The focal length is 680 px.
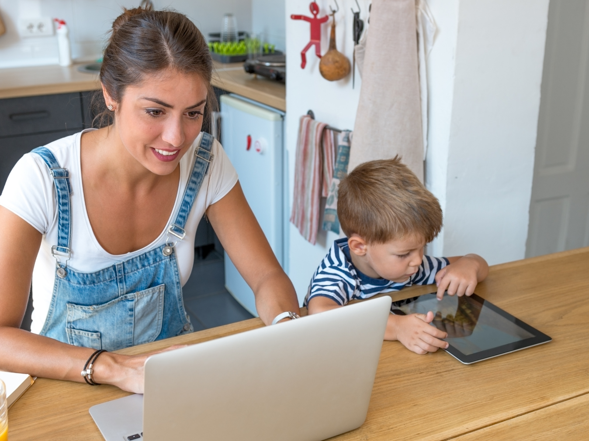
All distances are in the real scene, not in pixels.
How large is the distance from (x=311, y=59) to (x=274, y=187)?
1.72 ft

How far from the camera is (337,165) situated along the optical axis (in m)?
2.11

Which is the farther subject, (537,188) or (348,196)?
(537,188)

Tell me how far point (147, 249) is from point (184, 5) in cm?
240

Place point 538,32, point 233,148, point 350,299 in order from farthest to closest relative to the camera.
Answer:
point 233,148
point 538,32
point 350,299

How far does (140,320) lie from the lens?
1.32m

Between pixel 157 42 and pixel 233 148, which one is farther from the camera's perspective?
pixel 233 148

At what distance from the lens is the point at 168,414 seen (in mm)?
718

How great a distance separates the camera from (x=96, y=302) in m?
1.26

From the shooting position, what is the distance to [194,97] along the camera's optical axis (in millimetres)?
1119

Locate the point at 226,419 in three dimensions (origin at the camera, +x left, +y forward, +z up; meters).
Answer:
(0.08, 0.76, -0.22)

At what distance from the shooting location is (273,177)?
256 centimetres

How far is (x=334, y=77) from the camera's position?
209cm

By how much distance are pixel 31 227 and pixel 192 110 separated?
33 centimetres

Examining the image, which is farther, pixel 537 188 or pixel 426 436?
pixel 537 188

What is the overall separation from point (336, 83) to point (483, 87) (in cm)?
53

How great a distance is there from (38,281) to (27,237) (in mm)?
191

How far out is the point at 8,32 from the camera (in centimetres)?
313

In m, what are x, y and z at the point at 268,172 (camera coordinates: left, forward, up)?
(0.10, 2.59, 0.18)

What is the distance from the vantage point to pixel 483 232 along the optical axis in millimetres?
1985

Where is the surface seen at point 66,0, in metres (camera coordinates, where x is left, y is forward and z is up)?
(1.08, 3.18, 1.04)

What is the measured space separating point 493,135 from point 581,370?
38.7 inches

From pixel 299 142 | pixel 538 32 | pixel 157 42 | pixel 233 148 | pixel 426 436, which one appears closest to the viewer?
pixel 426 436
